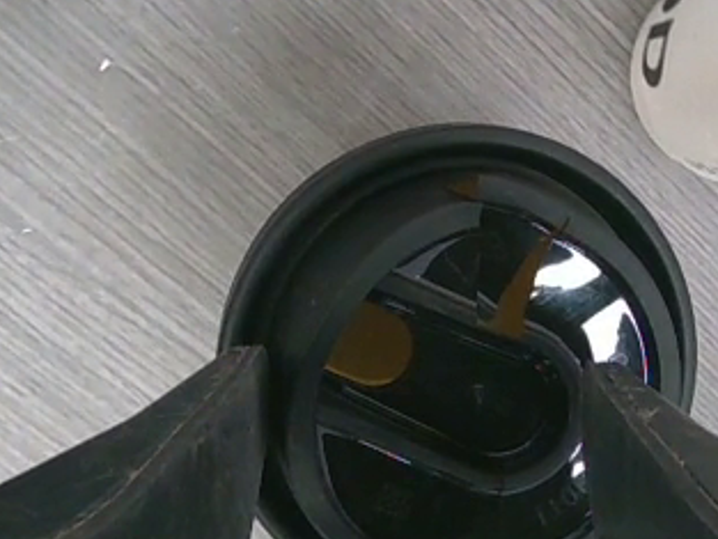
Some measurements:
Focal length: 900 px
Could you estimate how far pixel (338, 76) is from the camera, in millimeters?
257 millimeters
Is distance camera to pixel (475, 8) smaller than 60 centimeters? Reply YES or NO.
YES
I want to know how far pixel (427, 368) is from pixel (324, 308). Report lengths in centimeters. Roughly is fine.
2 centimeters
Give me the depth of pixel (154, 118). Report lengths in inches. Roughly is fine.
10 inches
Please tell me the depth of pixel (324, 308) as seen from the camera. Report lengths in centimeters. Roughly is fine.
14 centimeters
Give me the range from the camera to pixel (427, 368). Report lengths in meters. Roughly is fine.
0.15 meters
